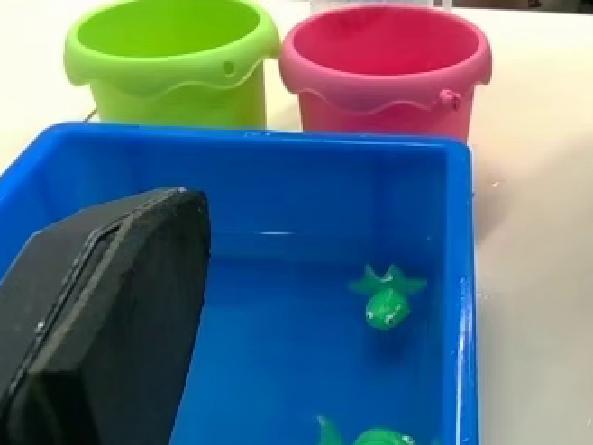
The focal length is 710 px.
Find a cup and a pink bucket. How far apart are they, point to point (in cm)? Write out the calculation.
Cup: pixel (155, 33), depth ≈ 43.8 cm
Pink bucket: pixel (420, 83), depth ≈ 34.0 cm
Offset in the image plane ≈ 17.0 cm
Depth offset = 43.8 − 34.0 = 9.8 cm
Straight-line distance = √(offset in the image plane² + depth offset²) = √(17.0² + 9.8²) = 19.6 cm
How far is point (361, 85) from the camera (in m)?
0.34
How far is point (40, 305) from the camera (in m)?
0.06
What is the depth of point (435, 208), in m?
0.32
